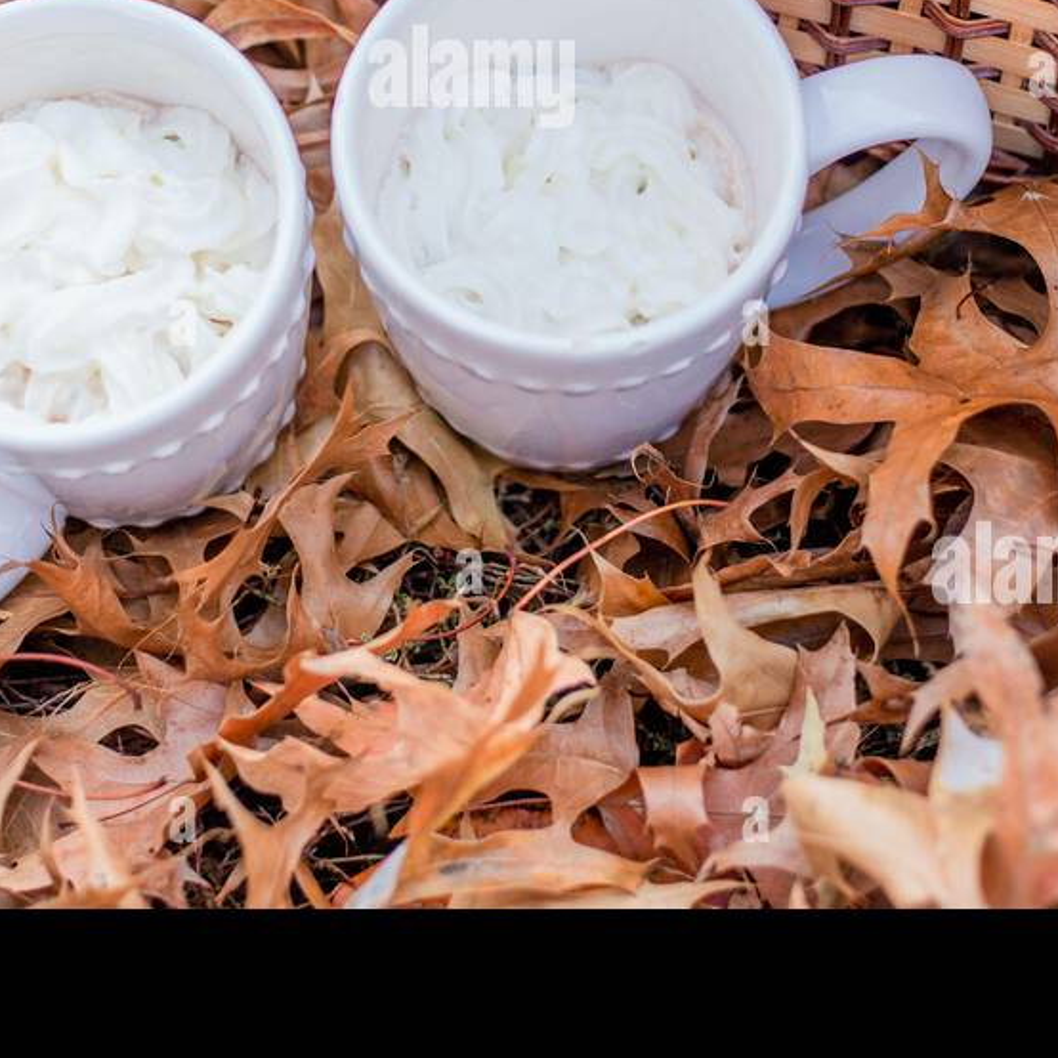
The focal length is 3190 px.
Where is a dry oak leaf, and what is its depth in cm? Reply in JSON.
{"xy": [1051, 780], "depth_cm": 53.4}
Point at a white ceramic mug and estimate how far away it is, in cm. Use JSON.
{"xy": [730, 84], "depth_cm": 62.3}
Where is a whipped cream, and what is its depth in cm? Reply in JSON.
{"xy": [75, 260], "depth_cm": 61.8}
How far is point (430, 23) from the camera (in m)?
0.623
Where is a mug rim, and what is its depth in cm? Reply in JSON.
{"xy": [134, 417], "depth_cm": 58.3}
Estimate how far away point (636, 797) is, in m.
0.608
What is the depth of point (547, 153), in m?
0.630
